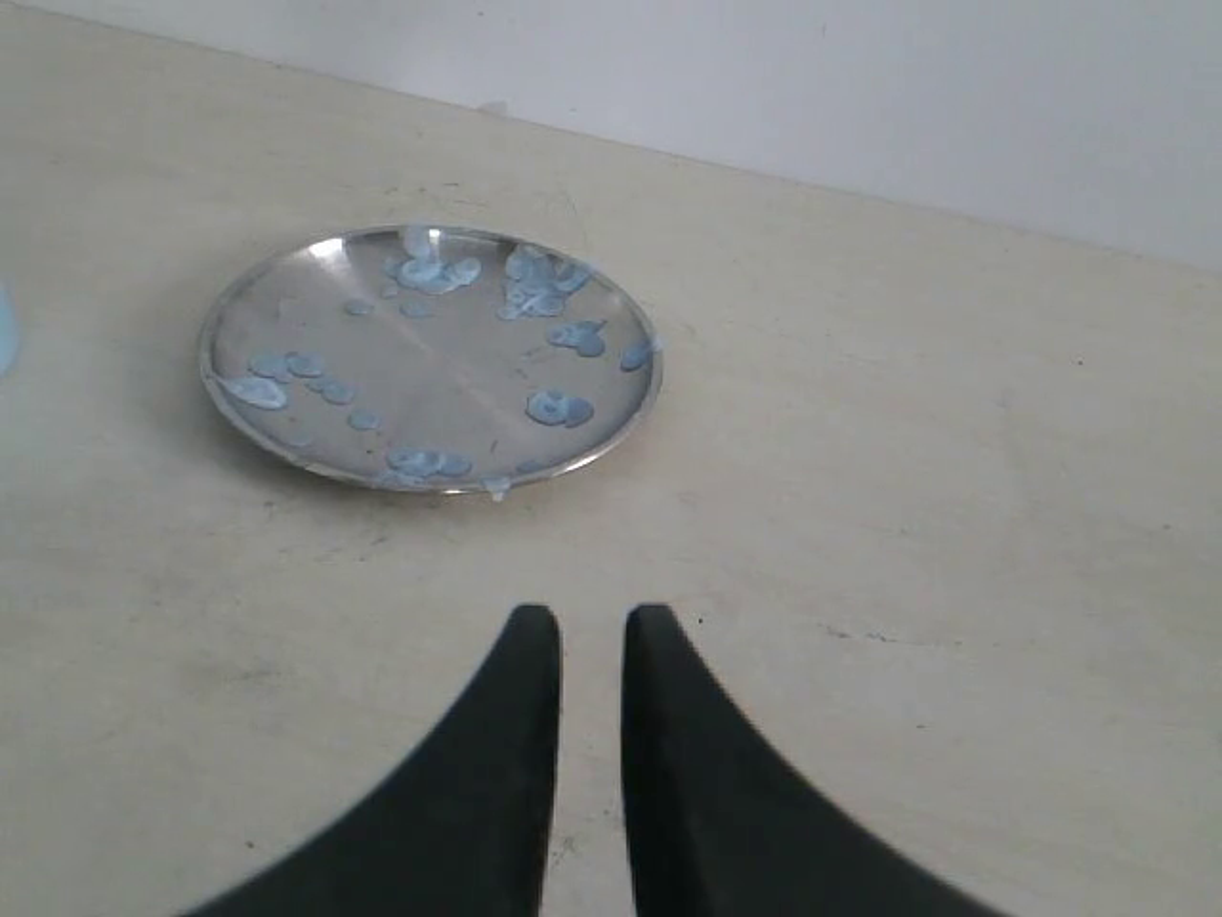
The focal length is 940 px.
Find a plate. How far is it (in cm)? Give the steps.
Location: (392, 358)
Endpoints: (202, 342), (661, 376)
Apparent size = sqrt((661 - 202)^2 + (376 - 342)^2) = 460 px
True size ≈ 20.0 cm
Depth = focal length * true size / apparent size = 940 * 20.0 / 460 = 40.9 cm
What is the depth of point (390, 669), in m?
0.305
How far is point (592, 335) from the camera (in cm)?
46.8
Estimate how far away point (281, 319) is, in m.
0.443
